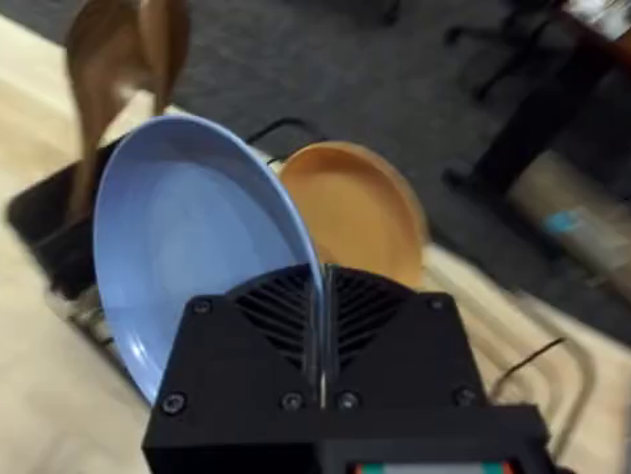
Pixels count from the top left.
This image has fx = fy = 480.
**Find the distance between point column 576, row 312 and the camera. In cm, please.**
168.3 centimetres.

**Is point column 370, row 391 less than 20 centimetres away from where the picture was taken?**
Yes.

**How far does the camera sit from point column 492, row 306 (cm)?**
57.1 centimetres.

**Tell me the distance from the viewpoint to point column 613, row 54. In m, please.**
1.186 metres.

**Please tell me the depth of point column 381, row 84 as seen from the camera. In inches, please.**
81.0 inches.

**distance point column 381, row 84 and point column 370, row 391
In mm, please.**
2069 millimetres.

